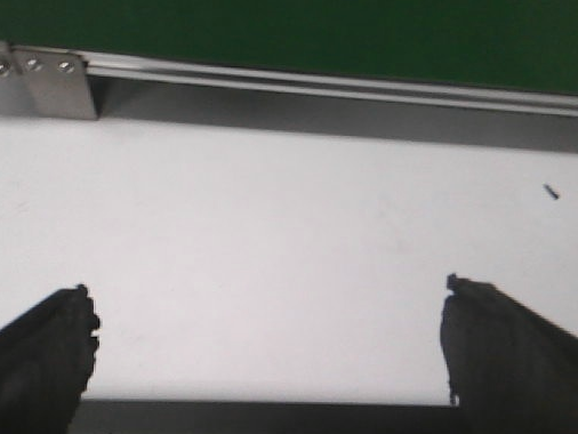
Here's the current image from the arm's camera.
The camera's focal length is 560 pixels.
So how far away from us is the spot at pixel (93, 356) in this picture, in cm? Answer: 11.1 centimetres, roughly.
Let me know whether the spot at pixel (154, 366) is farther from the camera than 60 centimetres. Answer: no
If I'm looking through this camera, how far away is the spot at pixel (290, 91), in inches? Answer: About 12.4 inches from the camera.
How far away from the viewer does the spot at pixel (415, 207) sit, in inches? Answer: 14.5 inches or so.
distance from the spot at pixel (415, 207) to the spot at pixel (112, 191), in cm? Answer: About 19.0 centimetres.
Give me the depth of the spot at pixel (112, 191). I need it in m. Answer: It's about 0.332 metres away.
